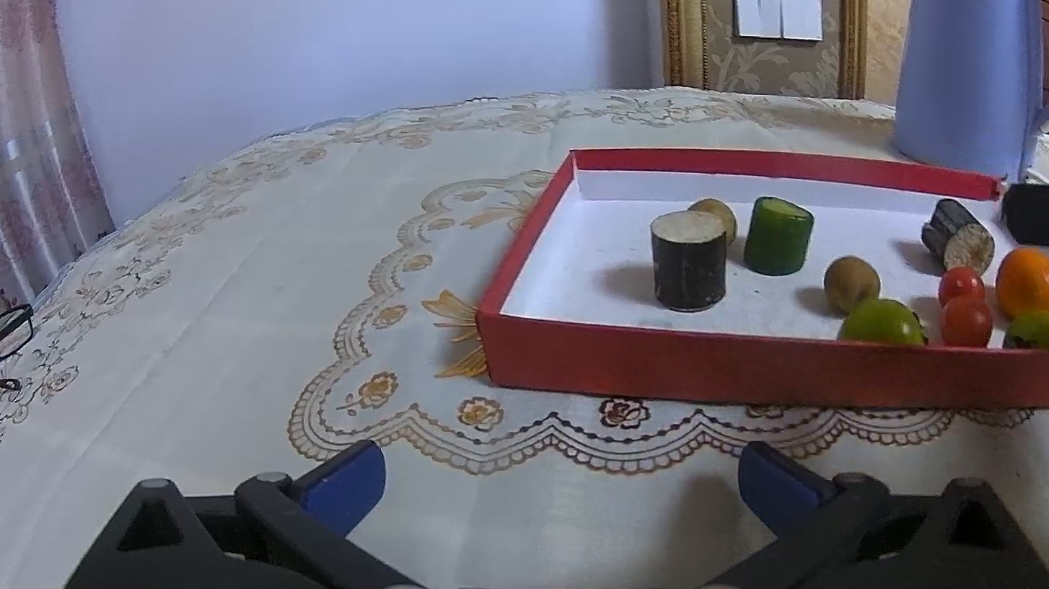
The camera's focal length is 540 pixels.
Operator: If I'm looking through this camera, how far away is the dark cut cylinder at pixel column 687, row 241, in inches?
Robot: 8.5 in.
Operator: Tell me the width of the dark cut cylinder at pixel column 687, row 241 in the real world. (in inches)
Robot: 1.2 in.
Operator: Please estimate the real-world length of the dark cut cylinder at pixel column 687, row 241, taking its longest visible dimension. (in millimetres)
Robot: 45 mm.
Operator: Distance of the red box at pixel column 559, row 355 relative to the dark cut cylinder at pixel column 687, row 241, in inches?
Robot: 2.9 in.
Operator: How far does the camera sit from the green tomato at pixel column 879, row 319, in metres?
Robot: 0.169 m.
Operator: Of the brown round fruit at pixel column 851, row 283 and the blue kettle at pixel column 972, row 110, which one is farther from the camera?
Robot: The blue kettle.
